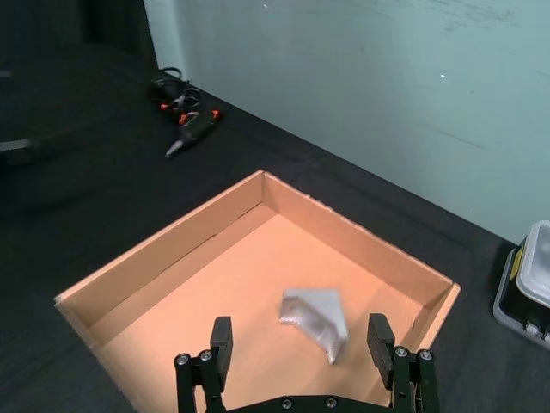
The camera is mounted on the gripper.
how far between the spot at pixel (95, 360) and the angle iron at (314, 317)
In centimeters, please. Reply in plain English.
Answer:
distance from the spot at pixel (95, 360) to the angle iron at (314, 317) is roughly 15.6 cm
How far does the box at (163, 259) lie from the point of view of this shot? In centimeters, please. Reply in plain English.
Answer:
The box at (163, 259) sits 28.0 cm from the camera.
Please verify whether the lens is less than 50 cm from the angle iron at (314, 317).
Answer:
yes
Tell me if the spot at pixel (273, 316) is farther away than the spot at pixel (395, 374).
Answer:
yes
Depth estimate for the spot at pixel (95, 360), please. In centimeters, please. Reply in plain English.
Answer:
The estimated depth of the spot at pixel (95, 360) from the camera is 23.1 cm.
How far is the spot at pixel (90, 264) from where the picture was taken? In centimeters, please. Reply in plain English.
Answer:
The spot at pixel (90, 264) sits 29.0 cm from the camera.
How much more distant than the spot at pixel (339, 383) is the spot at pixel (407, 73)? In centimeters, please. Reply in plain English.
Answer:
The offset in depth of the spot at pixel (407, 73) relative to the spot at pixel (339, 383) is 36.4 cm.
